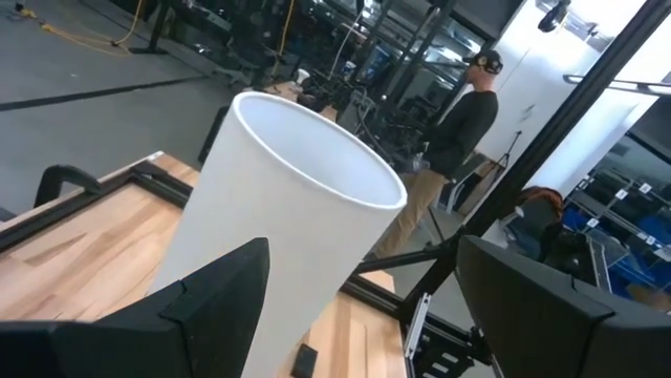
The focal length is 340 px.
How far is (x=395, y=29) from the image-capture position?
339.2cm

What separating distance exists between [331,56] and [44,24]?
2885 mm

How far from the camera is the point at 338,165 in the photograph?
0.34 m

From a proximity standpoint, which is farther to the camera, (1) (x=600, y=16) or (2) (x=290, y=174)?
(1) (x=600, y=16)

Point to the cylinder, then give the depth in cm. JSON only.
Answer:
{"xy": [283, 231], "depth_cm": 22.2}

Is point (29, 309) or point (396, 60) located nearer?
point (29, 309)

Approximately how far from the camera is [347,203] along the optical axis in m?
0.22

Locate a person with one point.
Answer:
(460, 125)

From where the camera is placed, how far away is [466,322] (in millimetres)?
2780

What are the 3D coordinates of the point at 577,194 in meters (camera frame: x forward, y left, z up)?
(4.184, -2.981, -0.031)

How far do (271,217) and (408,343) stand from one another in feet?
2.28

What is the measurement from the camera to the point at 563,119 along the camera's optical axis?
26.38 inches

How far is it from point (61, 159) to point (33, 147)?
153mm

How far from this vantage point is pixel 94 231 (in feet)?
2.00

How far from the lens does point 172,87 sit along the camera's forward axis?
379.6 centimetres

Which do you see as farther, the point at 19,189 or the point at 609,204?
the point at 609,204

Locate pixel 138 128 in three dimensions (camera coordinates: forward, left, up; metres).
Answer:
(2.723, 1.605, 0.514)

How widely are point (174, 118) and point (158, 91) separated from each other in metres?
0.54

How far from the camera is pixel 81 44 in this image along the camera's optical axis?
11.309ft
